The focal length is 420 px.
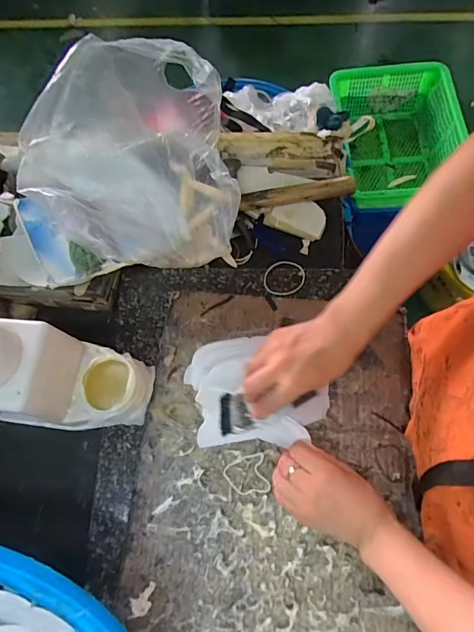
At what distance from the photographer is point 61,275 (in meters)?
0.540

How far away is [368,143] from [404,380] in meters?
0.770

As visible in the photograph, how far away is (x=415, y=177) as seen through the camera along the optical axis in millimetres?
1048

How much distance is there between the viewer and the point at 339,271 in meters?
0.599

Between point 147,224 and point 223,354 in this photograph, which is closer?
point 223,354

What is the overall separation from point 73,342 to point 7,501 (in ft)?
0.720

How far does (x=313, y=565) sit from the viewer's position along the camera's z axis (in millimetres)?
459

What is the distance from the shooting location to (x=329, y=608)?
1.459ft

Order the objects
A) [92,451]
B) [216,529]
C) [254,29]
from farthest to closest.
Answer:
[254,29]
[92,451]
[216,529]

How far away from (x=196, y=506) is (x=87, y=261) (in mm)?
342

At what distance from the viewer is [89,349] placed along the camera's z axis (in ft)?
1.743

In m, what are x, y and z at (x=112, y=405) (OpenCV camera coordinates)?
(-0.151, 0.109, 0.507)

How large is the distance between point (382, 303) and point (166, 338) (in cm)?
28.6

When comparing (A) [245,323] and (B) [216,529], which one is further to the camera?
(A) [245,323]

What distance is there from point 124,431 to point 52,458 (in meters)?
0.103

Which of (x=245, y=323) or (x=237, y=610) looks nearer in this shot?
(x=237, y=610)

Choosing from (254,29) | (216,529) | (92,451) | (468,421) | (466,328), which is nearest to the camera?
(468,421)

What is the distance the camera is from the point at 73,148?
52.7 centimetres

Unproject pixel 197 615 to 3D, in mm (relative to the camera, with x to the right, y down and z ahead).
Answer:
(-43, 322, 447)

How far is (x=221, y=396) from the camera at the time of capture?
51.3 cm

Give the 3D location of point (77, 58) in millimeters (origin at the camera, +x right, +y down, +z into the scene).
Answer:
(-180, -291, 471)

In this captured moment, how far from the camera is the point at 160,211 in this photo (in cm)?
56.8

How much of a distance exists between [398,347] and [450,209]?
0.231 metres
